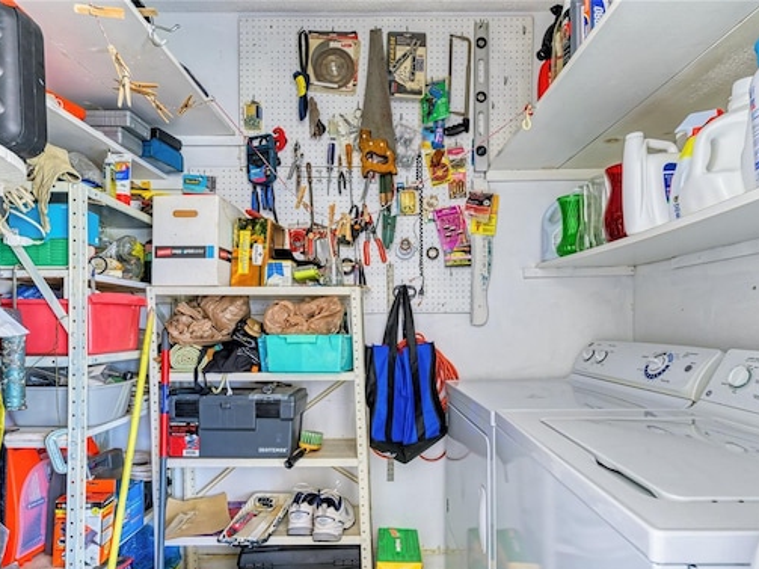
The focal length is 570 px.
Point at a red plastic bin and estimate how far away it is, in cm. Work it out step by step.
Position in the image: (98, 325)
Edge pixels: (24, 326), (139, 322)
Apparent size = sqrt((139 - 24)^2 + (326 - 322)^2) = 115 px
Physical size: about 33.1 cm
Depth = focal length * physical size / apparent size = 570 * 33.1 / 115 = 164.1 cm
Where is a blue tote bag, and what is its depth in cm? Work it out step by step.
Position in the image: (403, 388)
Edge pixels: (399, 286), (406, 462)
Apparent size = sqrt((406 - 399)^2 + (462 - 286)^2) = 176 px
Physical size: about 62.3 cm
Depth = focal length * physical size / apparent size = 570 * 62.3 / 176 = 201.8 cm
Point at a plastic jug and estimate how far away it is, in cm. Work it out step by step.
Position in the image: (719, 156)
Edge pixels: (691, 213), (749, 77)
Apparent size = sqrt((749 - 691)^2 + (213 - 77)^2) = 148 px
Physical size: about 30.1 cm
Depth = focal length * physical size / apparent size = 570 * 30.1 / 148 = 115.9 cm
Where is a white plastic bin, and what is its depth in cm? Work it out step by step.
Position in the image: (56, 405)
Edge pixels: (9, 412), (130, 396)
Apparent size = sqrt((130 - 9)^2 + (412 - 396)^2) = 122 px
Physical size: about 34.2 cm
Depth = focal length * physical size / apparent size = 570 * 34.2 / 122 = 159.8 cm
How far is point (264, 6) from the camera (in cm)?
210.1
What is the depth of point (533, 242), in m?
2.180
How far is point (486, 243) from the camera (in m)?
2.152
